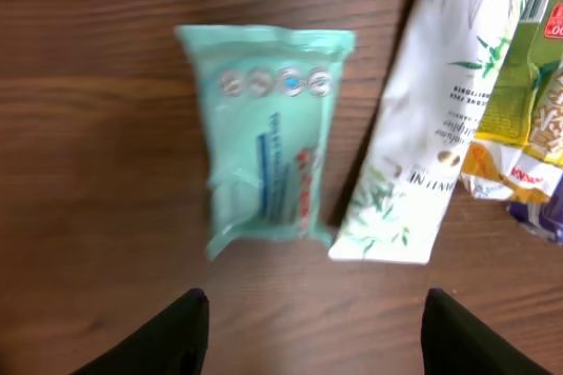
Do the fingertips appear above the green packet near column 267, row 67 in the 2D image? No.
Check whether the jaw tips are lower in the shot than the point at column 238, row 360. No.
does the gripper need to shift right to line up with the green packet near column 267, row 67 No.
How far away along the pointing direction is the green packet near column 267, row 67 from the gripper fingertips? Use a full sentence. The forward distance from the fingertips along the gripper's pointing direction to the green packet near column 267, row 67 is 11.2 cm.
